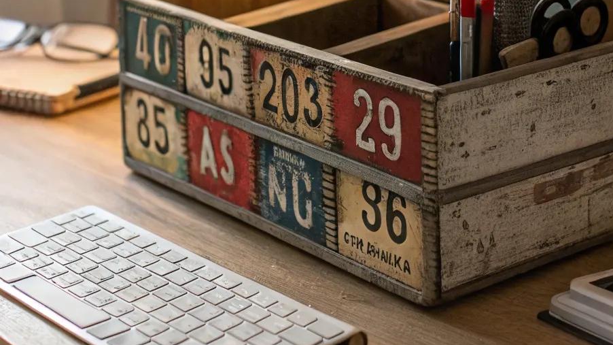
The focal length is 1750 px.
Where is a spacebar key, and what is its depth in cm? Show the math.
Location: (60, 301)
Edge pixels: (20, 282), (102, 320)
Size in the image = sqrt((102 - 20)^2 + (320 - 282)^2) = 90 px
True size ≈ 6.1 cm
Distance from the camera = focal length * true size / size in the image = 1750 * 6.1 / 90 = 118.6 cm
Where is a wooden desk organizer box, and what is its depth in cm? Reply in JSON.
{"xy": [390, 114], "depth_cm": 117.0}
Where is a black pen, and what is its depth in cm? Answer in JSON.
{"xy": [454, 30], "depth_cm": 122.6}
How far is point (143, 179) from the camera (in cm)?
140.2
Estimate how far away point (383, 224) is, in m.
1.190
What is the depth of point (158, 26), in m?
1.369
